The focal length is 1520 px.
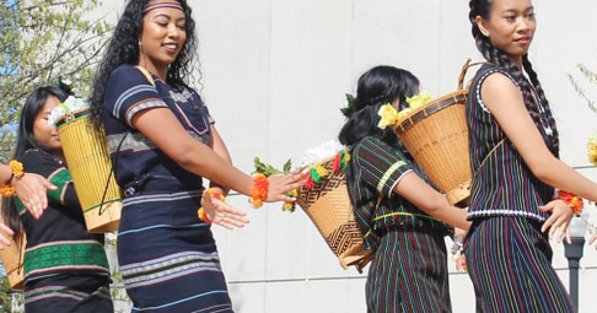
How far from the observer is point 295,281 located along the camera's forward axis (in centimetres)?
1977

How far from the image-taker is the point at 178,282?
5.67 meters

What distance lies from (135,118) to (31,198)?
19.8 inches

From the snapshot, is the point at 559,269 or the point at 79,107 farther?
the point at 559,269

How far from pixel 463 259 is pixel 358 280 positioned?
503 inches

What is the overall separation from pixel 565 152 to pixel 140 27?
39.4ft

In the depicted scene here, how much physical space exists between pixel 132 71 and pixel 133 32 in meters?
0.25

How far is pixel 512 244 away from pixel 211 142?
1.23m

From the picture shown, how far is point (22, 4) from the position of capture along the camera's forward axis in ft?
46.8

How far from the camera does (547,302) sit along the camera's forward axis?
19.2 feet

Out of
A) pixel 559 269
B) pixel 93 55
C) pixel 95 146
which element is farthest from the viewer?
pixel 559 269

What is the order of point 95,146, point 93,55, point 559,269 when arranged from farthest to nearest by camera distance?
1. point 559,269
2. point 93,55
3. point 95,146

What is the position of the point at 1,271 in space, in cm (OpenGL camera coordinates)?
(-295, -115, -1502)

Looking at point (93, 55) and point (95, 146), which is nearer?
point (95, 146)

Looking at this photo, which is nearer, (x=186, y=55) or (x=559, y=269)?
(x=186, y=55)

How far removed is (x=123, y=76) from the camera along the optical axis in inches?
229

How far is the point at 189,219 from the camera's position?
5.76 m

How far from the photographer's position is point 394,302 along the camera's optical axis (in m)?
6.57

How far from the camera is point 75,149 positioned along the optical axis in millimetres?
6094

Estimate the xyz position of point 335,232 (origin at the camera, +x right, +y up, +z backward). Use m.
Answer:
(0.17, -0.35, -7.11)

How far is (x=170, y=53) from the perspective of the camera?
19.6ft

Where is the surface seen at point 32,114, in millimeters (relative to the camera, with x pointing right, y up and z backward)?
(-1217, 191, -6918)

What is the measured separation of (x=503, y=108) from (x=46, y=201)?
1.78 metres
